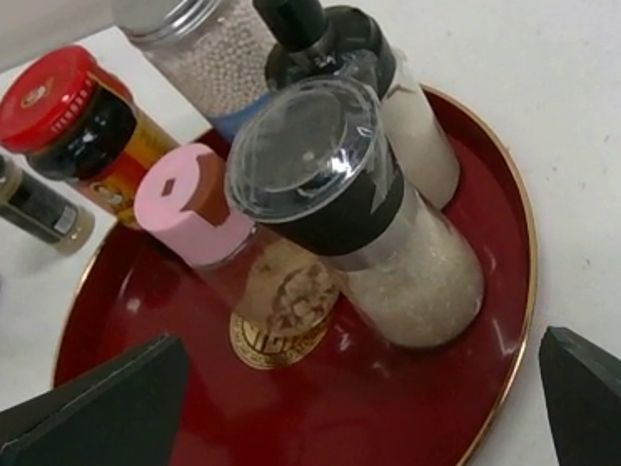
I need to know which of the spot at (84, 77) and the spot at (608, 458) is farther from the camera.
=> The spot at (84, 77)
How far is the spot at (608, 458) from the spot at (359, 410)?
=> 0.228m
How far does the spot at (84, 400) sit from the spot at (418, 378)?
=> 0.227m
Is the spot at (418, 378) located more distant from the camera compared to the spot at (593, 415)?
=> Yep
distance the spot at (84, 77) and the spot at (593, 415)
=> 0.304m
